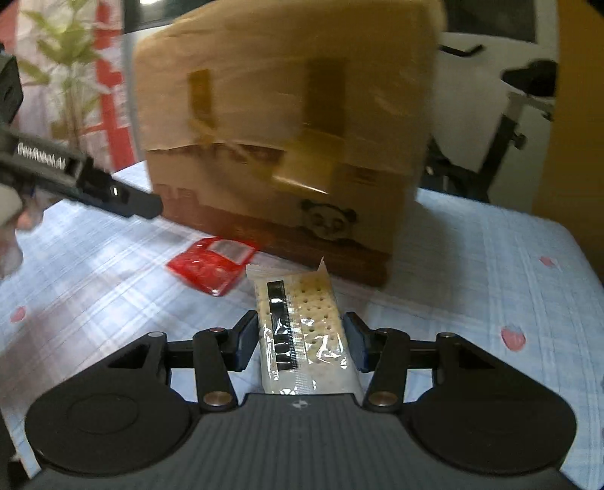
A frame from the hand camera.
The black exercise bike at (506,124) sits 63.3 centimeters from the camera.
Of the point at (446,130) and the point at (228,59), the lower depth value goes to the point at (228,59).
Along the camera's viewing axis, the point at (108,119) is 65.0 centimeters out.
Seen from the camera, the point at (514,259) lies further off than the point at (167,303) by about 3.8 centimeters.
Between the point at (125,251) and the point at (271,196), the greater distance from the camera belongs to the point at (125,251).
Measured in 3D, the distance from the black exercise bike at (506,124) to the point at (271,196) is 84.8 centimeters.
